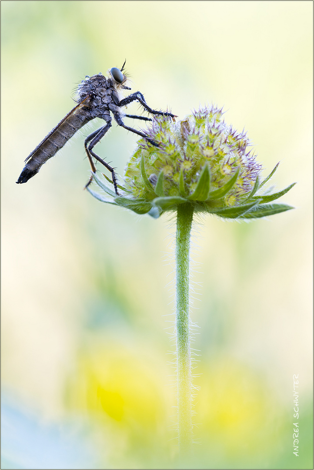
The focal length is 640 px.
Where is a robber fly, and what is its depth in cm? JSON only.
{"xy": [85, 112], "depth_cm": 8.0}
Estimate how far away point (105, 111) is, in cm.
8.0
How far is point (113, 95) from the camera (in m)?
0.08
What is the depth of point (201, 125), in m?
0.06
